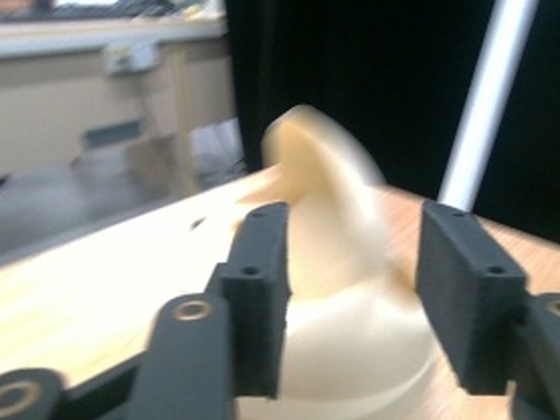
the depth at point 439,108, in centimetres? 104.8
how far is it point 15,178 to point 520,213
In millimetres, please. 2123
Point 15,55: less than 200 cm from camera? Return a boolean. true
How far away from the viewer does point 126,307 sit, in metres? 0.430
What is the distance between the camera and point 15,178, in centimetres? 210.5
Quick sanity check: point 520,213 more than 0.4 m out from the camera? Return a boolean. true
